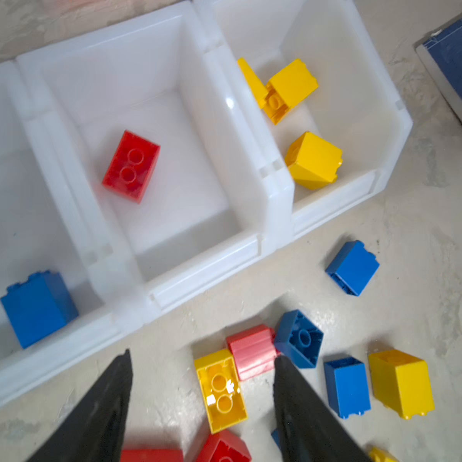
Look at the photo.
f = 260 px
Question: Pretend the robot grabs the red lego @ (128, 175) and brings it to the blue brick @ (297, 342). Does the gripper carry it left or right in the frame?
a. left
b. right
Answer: b

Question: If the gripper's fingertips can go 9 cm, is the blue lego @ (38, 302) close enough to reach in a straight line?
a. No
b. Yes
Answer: a

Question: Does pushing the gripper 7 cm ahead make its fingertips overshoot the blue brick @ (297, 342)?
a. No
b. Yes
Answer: a

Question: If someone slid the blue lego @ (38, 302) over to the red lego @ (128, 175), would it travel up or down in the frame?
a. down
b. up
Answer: b

